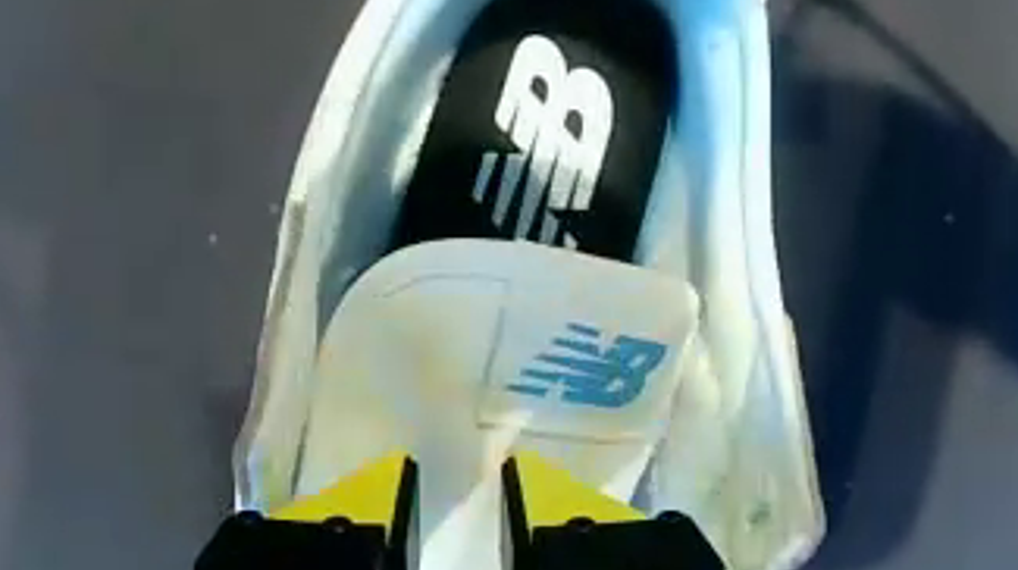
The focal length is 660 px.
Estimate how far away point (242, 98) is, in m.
0.197
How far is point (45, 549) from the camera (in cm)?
18.4
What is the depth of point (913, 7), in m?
0.210
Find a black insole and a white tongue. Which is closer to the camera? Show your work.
Black insole: pixel (549, 129), depth ≈ 13.1 cm
White tongue: pixel (465, 349), depth ≈ 10.8 cm
Depths: 10.8 < 13.1
Closer: white tongue
